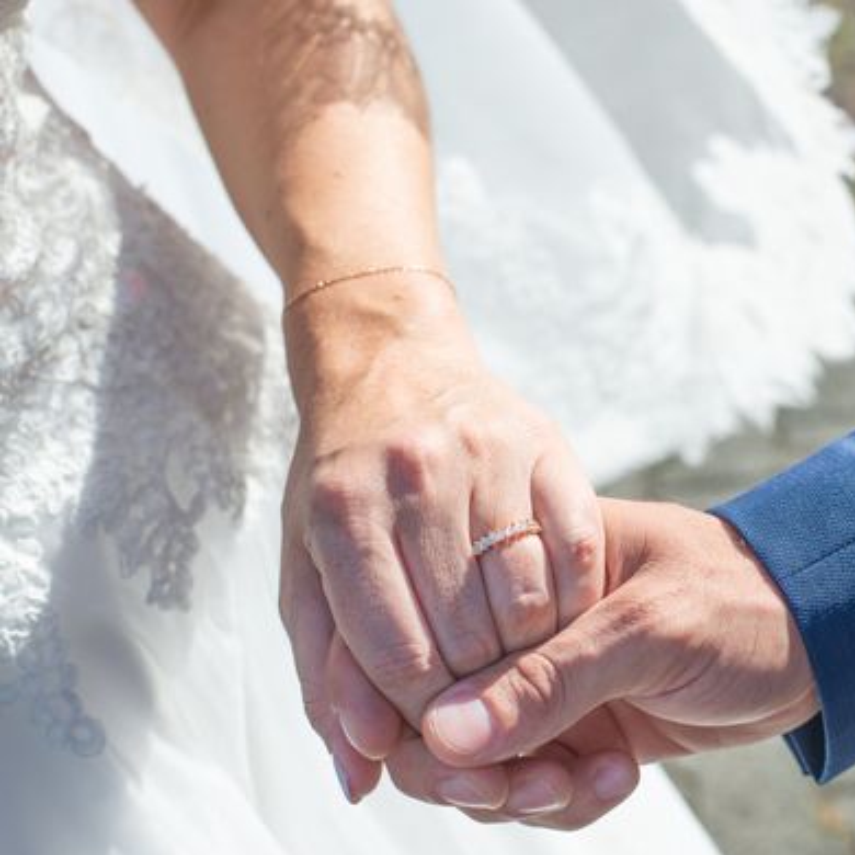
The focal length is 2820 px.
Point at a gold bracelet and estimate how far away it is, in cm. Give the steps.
Pixel: (365, 275)
Edges: (288, 299), (452, 279)
Span in pixels = √((452 - 288)² + (299 - 279)²) = 165 px
Physical span ≈ 5.6 cm
Distance from the camera = focal length · physical span / span in pixels = 2820 · 5.6 / 165 = 95.7 cm
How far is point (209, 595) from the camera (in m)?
0.97
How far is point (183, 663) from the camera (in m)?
0.95
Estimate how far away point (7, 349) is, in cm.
91.7
